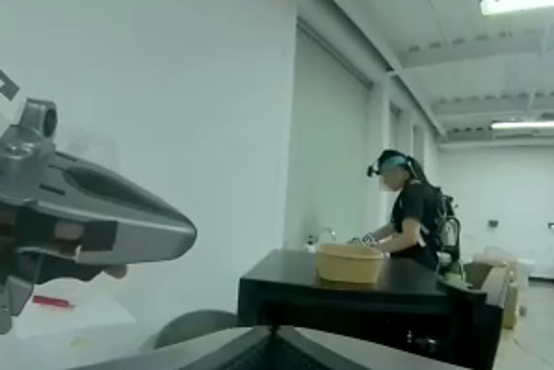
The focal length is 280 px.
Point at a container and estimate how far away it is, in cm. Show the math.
Pixel: (337, 263)
Edges: (316, 264), (382, 264)
Size in pixels = 382 − 316 = 66 px
Real size ≈ 11.1 cm
Depth = focal length × real size / size in pixels = 280 × 11.1 / 66 = 47.1 cm
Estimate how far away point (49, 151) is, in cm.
15.1
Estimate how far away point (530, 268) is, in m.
3.542
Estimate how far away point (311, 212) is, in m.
2.016
